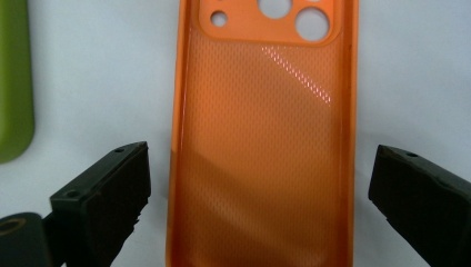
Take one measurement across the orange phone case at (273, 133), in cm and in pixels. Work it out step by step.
Real size ≈ 7.8 cm
Opposite edges: (173, 131), (355, 135)
Size in the image = √((355 − 173)² + (135 − 131)²) = 182 px
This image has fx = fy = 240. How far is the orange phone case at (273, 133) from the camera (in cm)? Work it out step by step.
Depth = focal length × real size / size in the image = 240 × 7.8 / 182 = 10.3 cm
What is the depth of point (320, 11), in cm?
10.8
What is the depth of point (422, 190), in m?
0.066
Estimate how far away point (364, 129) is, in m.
0.106
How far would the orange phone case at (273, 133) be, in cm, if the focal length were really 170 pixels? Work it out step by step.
Depth = focal length × real size / size in the image = 170 × 7.8 / 182 = 7.3 cm
